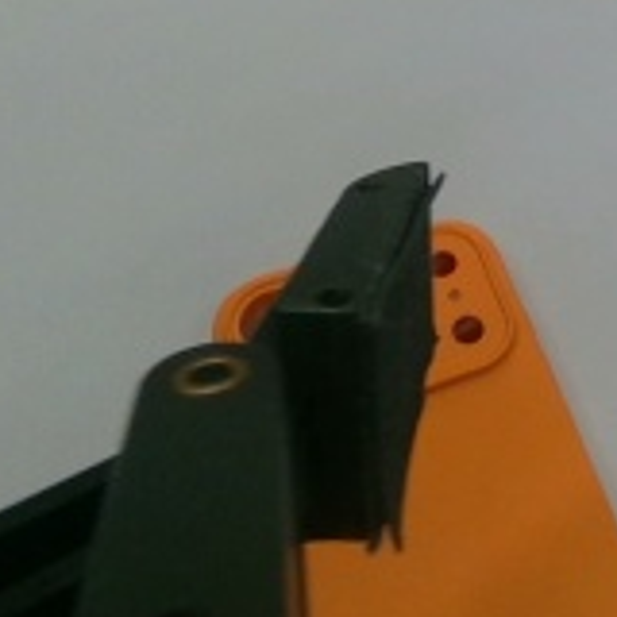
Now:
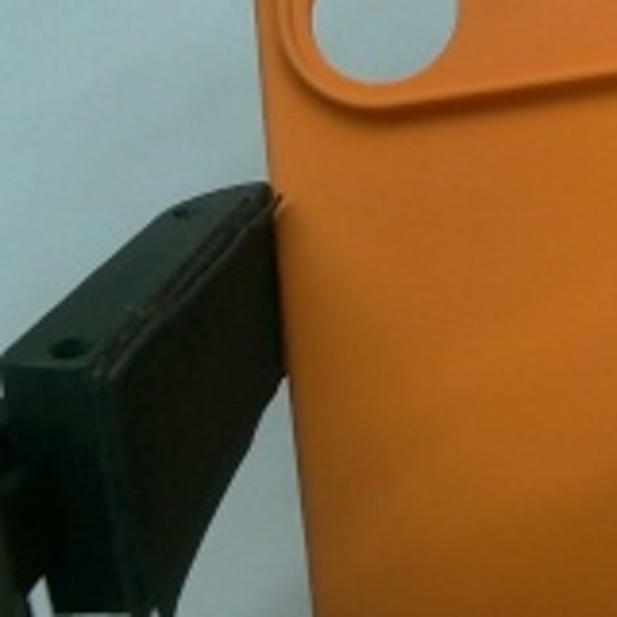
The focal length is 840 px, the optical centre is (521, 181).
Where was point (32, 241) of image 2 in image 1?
[138, 315]
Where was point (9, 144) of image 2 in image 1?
[115, 231]
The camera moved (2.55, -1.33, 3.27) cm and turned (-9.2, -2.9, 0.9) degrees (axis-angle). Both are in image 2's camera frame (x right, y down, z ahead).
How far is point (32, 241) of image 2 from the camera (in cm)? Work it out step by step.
Same point in image 1: (138, 315)
Lens distortion: small
Corrected for the turn = (138, 315) rotated by (9.2, 2.9, -0.9) degrees = (194, 183)
Disparity in x = 194 − 32 = 162 px
Pixels from centre = 194 − 521 = -327 px
Depth = (focal length × move right − pixels from centre × move ahead) ÷ disparity = (840 × 2.55 − (-327) × 3.27) ÷ 162 = (2142 − (-1069.29)) ÷ 162 = 3211.29 ÷ 162 = 19.8 cm
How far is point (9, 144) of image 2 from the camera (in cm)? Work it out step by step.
Same point in image 1: (115, 231)
Lens distortion: small
Corrected for the turn = (115, 231) rotated by (9.2, 2.9, -0.9) degrees = (165, 102)
Disparity in x = 165 − 9 = 156 px
Pixels from centre = 165 − 521 = -356 px
Depth = (focal length × move right − pixels from centre × move ahead) ÷ disparity = (840 × 2.55 − (-356) × 3.27) ÷ 156 = (2142 − (-1164.12)) ÷ 156 = 3306.12 ÷ 156 = 21.2 cm
